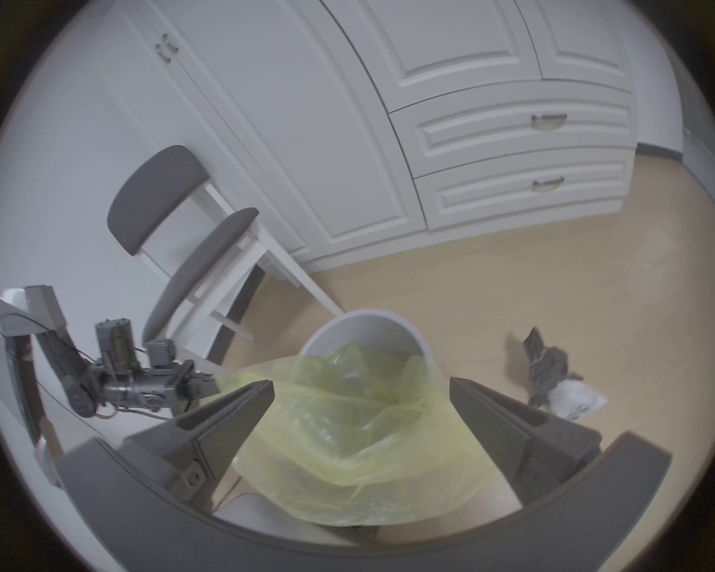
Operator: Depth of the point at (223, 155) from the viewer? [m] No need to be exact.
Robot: 0.47 metres
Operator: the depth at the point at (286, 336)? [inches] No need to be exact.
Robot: 28 inches
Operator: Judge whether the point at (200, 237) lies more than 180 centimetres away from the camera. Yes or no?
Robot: no
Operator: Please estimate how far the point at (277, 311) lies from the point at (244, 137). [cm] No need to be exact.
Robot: 70 centimetres
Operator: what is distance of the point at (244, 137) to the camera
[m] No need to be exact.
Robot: 0.42 metres
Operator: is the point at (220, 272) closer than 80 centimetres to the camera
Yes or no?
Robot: yes
